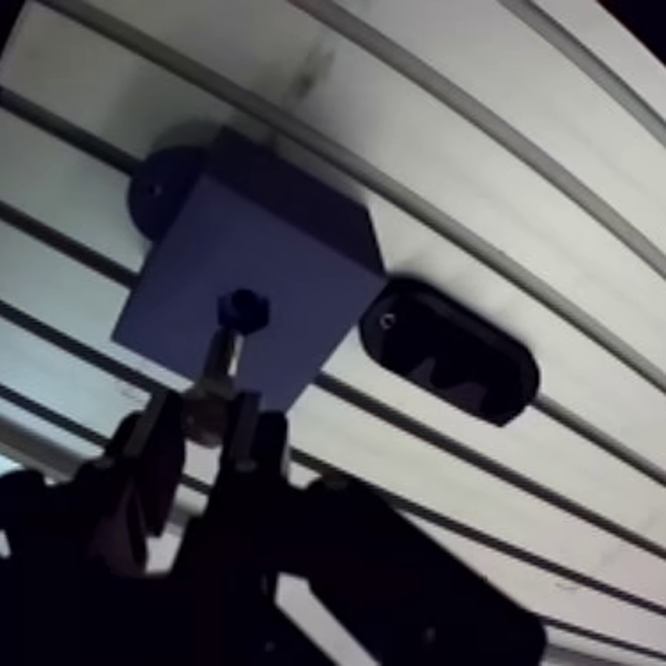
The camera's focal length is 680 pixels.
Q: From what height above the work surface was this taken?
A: Roughly 28.3 cm
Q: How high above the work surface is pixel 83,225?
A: Roughly 0.0 cm
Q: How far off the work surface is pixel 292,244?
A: Roughly 7.0 cm
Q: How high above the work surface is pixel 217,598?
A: Roughly 22.4 cm
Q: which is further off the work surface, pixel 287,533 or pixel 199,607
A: Pixel 199,607
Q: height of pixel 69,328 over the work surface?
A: Roughly 0.0 cm
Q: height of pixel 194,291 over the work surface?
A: Roughly 7.1 cm
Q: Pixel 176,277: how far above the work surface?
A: Roughly 7.1 cm
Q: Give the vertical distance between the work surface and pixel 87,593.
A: Roughly 22.3 cm
